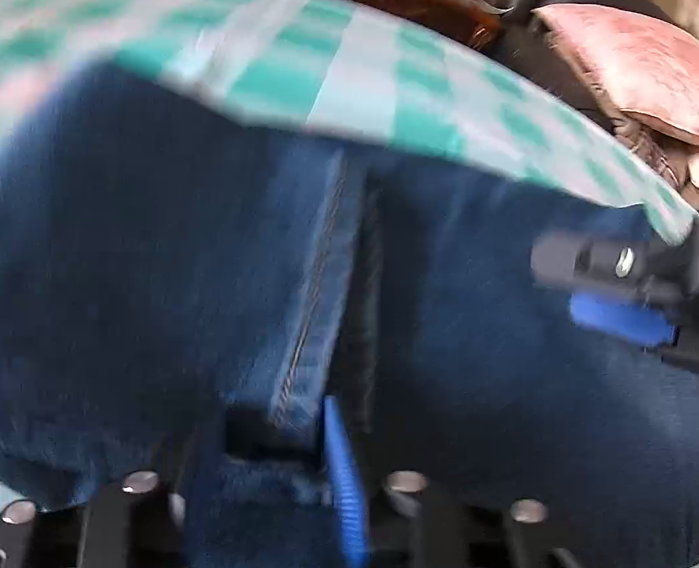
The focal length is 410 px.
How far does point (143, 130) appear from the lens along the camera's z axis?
0.161 metres

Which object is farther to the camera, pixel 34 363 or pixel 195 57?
pixel 195 57

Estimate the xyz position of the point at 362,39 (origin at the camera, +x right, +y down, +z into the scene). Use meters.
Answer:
(0.024, -0.256, 0.376)

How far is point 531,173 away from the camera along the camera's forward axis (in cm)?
31.8

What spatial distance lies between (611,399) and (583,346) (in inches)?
1.39

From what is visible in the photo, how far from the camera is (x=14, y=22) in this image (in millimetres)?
240

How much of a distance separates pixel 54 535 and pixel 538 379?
19.6cm

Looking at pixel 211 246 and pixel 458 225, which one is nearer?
pixel 211 246

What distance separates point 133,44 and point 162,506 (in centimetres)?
34.0

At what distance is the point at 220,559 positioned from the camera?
10.2cm

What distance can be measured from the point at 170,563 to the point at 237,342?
0.090 meters

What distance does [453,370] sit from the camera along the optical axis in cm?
16.7

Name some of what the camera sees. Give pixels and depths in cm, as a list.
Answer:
- green-and-white checked tablecloth (344, 62): 32.5 cm

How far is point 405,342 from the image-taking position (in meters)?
0.168

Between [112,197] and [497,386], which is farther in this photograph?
[497,386]

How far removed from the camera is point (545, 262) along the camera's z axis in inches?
6.05

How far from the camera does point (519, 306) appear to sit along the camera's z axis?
201mm

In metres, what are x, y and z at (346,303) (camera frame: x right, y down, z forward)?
(-0.001, 0.007, 0.161)
